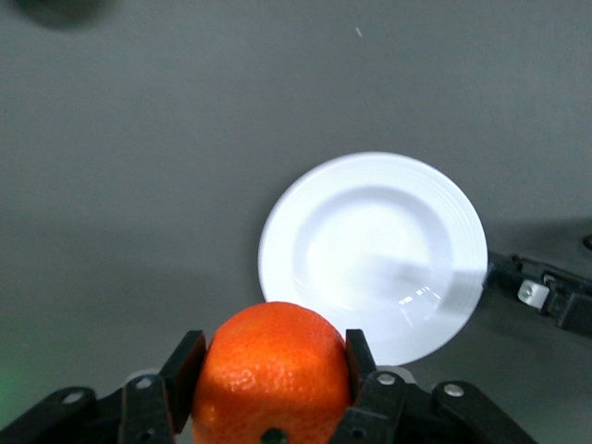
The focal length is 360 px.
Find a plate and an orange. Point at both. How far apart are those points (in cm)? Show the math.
Plate: at (373, 242), depth ≈ 36.7 cm
Orange: at (274, 378), depth ≈ 11.7 cm
Difference across the image ≈ 9.0 cm
Depth difference = 36.7 − 11.7 = 25.0 cm
Total distance = √(difference across the image² + depth difference²) = √(9.0² + 25.0²) = 26.6 cm
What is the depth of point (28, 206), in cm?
39.3
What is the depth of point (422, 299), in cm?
36.9
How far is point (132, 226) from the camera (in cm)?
39.0
